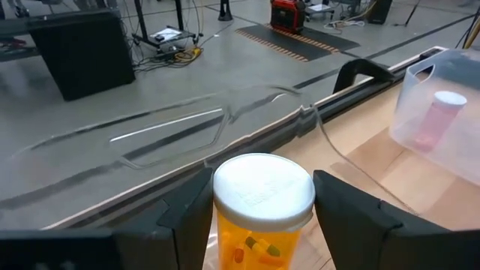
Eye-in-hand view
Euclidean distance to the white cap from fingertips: 2cm
